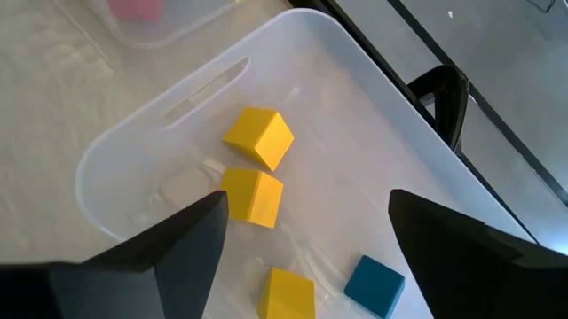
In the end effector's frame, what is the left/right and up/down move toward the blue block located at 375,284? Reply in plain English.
Roughly 53mm to the right and 93mm down.
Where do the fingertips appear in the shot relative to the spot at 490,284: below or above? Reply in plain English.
In the shot, the fingertips are above the spot at 490,284.
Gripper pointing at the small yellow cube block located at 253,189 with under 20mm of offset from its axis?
No
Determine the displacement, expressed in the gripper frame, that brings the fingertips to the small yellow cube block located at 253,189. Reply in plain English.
Go 28mm to the left, 23mm down and 63mm forward.
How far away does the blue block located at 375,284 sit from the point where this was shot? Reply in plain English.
I'd estimate 195mm.
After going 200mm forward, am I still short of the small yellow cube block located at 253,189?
No
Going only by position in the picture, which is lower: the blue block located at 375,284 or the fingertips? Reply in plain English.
In the picture, the blue block located at 375,284 appears lower than the fingertips.
